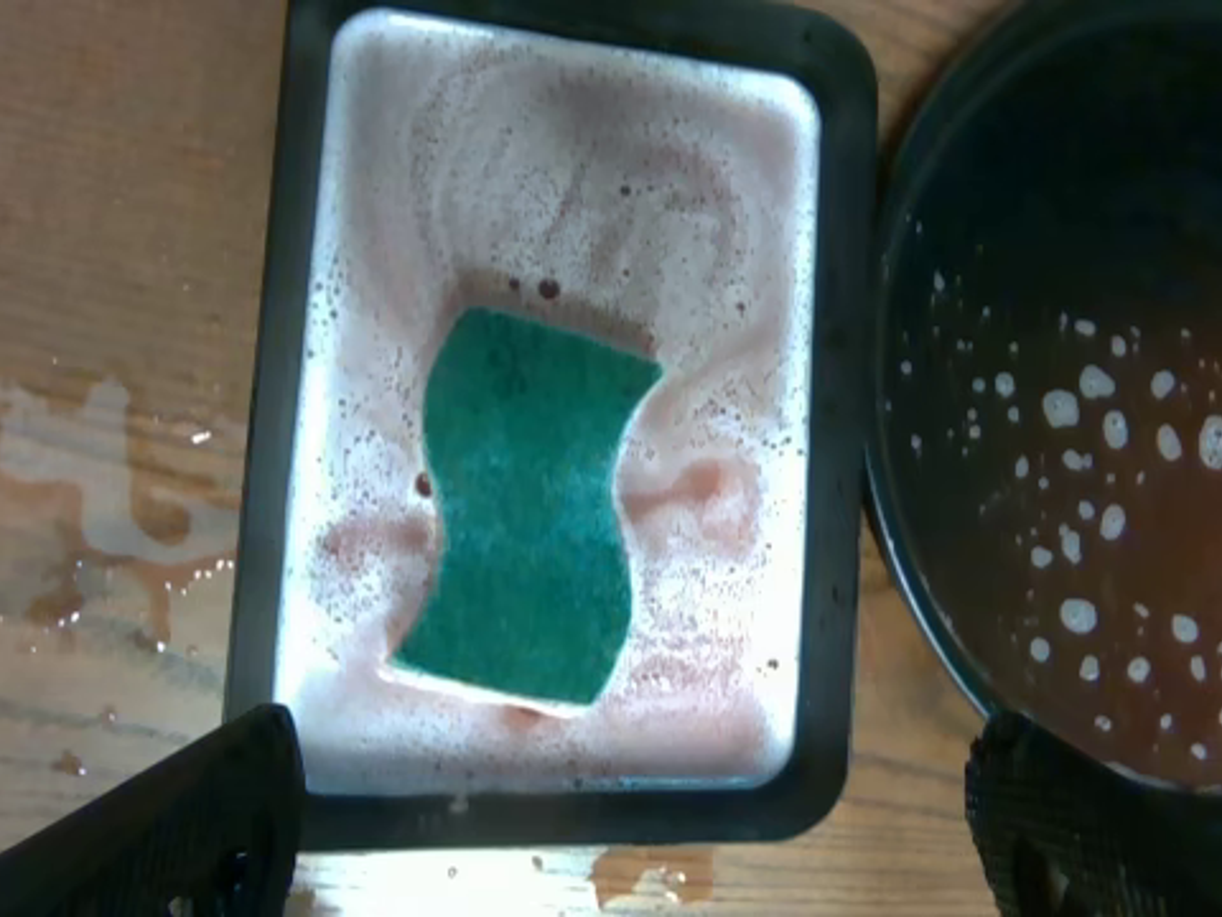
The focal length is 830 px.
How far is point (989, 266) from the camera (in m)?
0.324
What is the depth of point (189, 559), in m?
0.262
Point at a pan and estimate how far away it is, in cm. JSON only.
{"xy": [838, 459], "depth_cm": 29.9}
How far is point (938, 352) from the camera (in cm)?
31.8
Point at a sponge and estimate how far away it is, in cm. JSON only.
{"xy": [530, 510], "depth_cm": 26.5}
